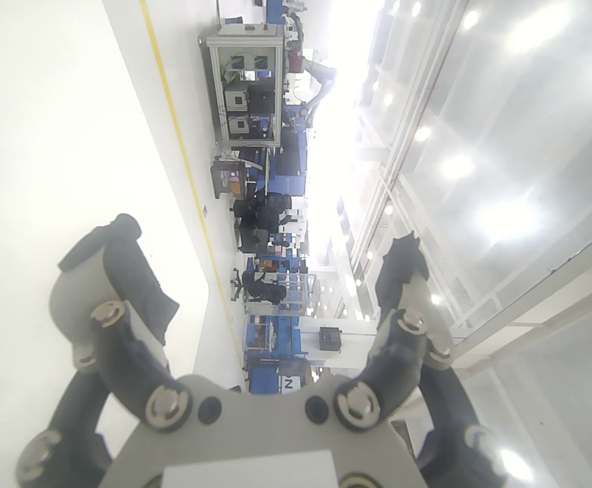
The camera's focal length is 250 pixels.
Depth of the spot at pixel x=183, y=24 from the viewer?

Approximately 209.0 cm.

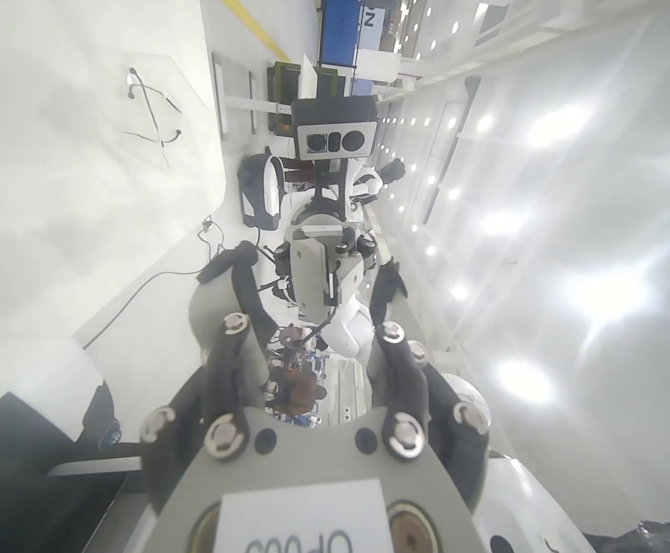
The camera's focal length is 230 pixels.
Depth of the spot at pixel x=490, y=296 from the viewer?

Approximately 531.0 cm.

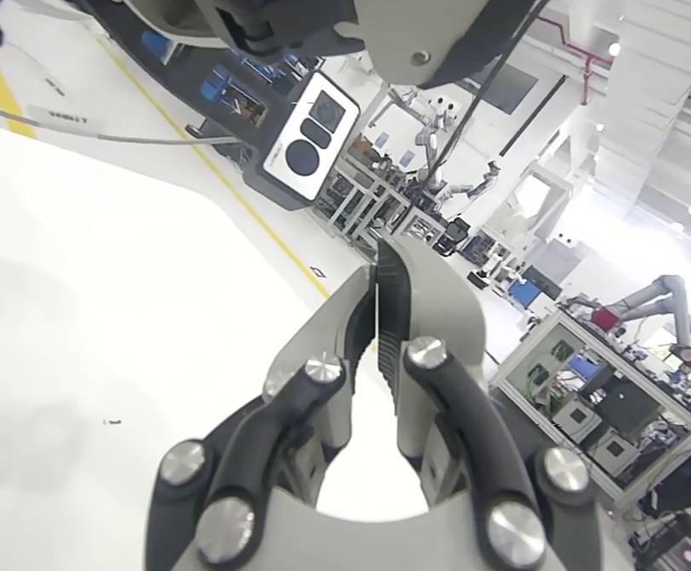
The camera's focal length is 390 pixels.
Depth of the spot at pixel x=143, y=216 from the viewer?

Approximately 59.0 cm.

